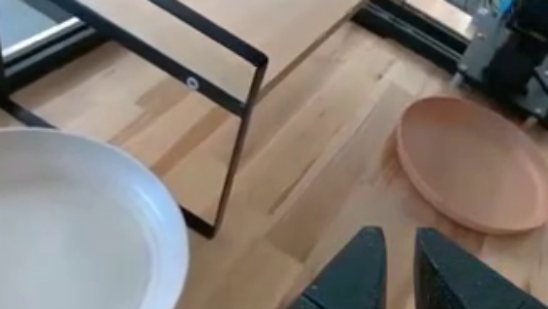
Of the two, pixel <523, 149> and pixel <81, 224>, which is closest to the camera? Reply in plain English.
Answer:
Pixel <81, 224>, by the look of it.
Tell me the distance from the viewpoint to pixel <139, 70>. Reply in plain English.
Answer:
Depth: 21.0in.
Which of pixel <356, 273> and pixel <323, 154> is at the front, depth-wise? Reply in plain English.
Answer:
Pixel <356, 273> is nearer.
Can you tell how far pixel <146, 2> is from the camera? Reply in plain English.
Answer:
Roughly 13.9in from the viewpoint.
